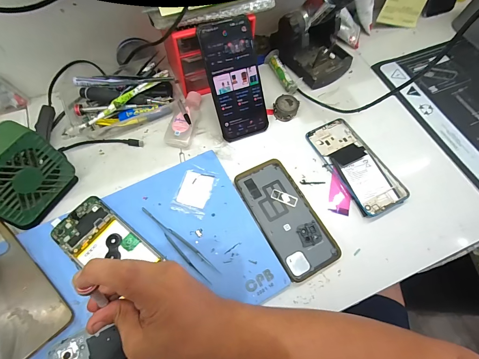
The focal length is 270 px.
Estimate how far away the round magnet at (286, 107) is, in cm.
45.4
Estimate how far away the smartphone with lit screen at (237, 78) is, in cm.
40.4
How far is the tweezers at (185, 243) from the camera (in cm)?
35.1
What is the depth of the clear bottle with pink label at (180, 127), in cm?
43.9
